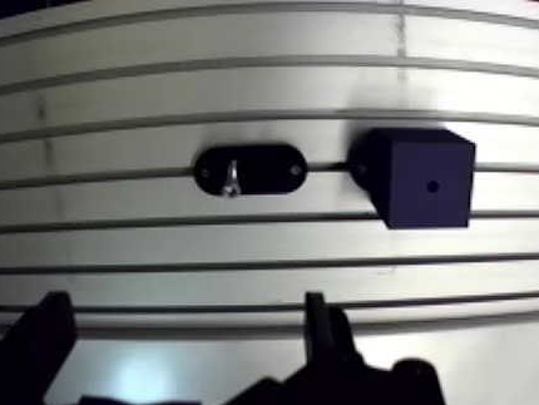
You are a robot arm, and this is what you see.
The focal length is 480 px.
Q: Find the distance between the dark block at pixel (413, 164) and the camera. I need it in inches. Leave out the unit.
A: 14.7
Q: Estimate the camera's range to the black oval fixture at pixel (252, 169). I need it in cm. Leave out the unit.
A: 43.1
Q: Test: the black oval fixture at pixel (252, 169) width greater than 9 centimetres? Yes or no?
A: no
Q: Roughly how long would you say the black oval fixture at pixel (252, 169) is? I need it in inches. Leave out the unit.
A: 4.1
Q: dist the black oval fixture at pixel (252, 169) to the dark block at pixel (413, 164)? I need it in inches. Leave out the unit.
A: 5.6
